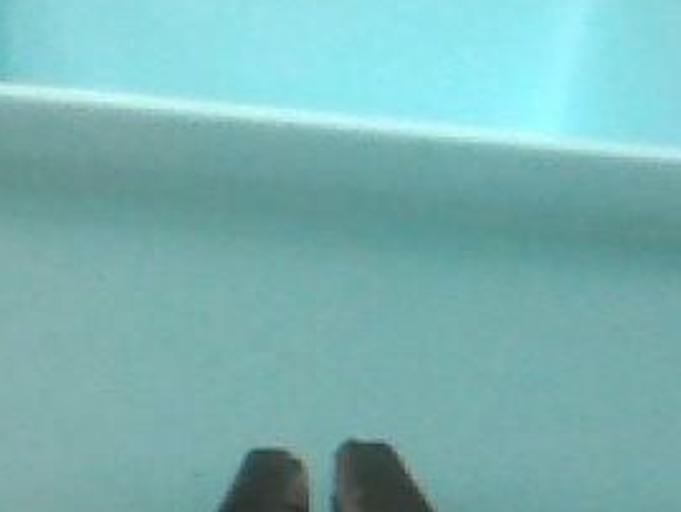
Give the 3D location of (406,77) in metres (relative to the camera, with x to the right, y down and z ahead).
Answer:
(0.026, -0.070, 0.488)

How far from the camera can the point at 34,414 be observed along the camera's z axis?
0.658 ft

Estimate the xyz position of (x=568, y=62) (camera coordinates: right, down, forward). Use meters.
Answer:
(0.087, -0.074, 0.478)

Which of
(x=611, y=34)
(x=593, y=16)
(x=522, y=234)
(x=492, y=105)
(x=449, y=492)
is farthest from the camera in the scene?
(x=492, y=105)

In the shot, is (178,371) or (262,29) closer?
(178,371)

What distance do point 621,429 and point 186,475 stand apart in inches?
2.79

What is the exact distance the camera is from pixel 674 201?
181mm

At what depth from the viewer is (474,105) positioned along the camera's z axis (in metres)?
0.493

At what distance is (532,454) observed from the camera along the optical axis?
202 mm

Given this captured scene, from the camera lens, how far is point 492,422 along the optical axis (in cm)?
19.9

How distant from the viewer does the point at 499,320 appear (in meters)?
0.190

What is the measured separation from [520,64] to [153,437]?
0.319 metres

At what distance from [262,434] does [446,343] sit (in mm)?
34

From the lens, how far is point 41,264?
0.187m

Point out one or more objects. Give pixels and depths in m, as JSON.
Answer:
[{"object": "blue box", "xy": [269, 295], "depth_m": 0.189}]

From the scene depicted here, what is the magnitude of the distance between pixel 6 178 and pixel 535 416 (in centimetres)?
8.9

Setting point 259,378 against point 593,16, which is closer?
point 259,378

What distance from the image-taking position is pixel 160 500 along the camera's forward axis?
20.8 centimetres
